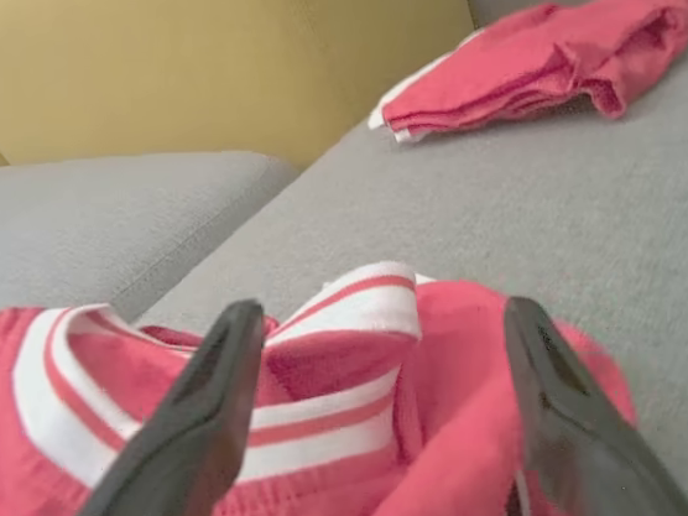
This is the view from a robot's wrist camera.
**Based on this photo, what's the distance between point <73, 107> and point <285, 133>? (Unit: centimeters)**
I get 49.6 centimeters.

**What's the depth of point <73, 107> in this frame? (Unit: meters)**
About 1.037 meters.

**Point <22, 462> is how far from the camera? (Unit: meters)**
I'd estimate 0.133 meters.

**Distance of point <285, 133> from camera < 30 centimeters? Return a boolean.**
False

